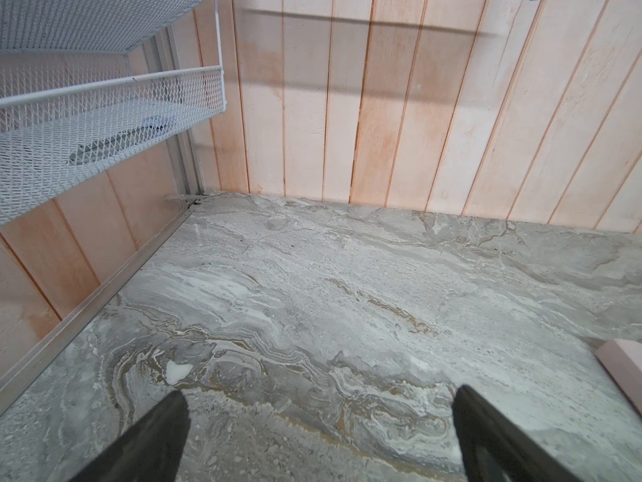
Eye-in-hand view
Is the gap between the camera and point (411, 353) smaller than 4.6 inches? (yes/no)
No
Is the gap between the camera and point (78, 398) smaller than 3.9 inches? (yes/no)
No
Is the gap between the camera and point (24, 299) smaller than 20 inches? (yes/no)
Yes
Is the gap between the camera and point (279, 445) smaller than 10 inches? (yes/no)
Yes
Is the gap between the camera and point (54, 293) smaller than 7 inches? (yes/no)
No
